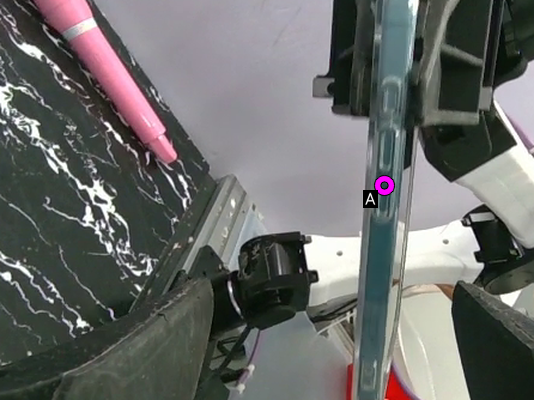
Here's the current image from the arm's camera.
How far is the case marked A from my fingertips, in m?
about 0.038 m
